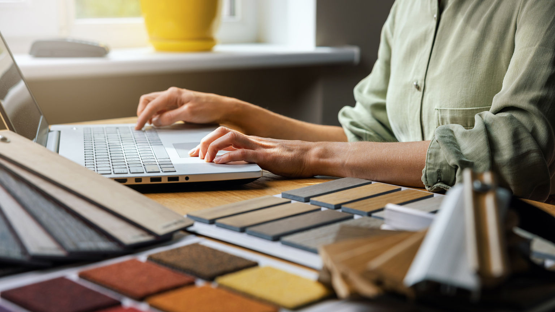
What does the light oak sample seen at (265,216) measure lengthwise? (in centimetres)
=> It comes to about 10.9 centimetres.
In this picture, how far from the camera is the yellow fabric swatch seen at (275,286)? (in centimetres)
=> 67.5 centimetres or so.
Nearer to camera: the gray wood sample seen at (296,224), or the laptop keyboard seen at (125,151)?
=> Closer: the gray wood sample
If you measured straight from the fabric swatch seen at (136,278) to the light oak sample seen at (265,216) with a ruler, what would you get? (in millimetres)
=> roughly 194 millimetres
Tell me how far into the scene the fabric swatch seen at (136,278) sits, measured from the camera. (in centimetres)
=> Approximately 68.6 centimetres.
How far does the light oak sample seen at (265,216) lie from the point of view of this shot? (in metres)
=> 0.844 metres or so.
